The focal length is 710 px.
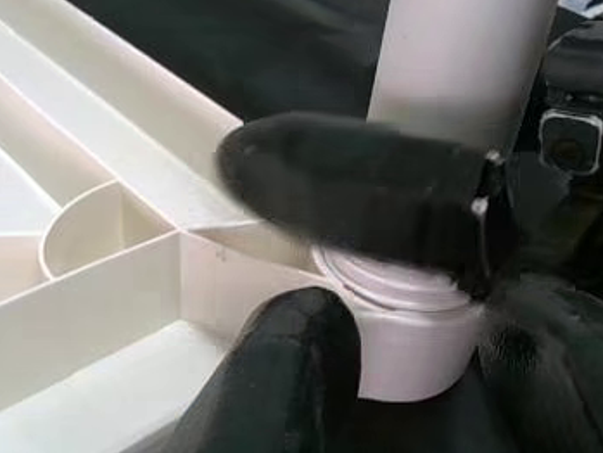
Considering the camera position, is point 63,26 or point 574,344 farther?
point 63,26

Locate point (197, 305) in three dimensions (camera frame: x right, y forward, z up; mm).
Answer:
(-26, 183, -20)

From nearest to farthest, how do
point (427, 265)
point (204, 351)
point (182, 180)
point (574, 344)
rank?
point (574, 344) → point (427, 265) → point (204, 351) → point (182, 180)

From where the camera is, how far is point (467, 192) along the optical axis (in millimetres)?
121

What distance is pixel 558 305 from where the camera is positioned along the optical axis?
7.7 cm

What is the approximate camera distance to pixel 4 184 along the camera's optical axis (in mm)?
245

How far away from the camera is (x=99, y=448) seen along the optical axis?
0.151m

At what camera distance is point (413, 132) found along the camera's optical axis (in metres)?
0.152

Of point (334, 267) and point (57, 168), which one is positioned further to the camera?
point (57, 168)

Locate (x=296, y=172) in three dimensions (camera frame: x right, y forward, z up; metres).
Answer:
(-0.001, 0.142, 0.011)

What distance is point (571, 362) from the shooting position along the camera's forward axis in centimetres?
6.9

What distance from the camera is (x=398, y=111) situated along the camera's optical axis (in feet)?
0.504

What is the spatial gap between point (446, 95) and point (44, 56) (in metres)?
0.225

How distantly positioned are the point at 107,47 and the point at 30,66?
0.050 meters

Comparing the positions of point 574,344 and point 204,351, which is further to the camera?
point 204,351

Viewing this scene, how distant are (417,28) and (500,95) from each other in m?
0.022

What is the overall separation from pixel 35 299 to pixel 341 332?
0.089 meters

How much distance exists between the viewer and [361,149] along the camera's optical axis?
135mm

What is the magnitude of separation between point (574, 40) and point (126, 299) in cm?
11.6

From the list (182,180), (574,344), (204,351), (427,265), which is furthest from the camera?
(182,180)

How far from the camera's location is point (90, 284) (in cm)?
16.3

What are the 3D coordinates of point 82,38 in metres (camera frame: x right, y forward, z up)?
(-0.086, 0.290, 0.074)
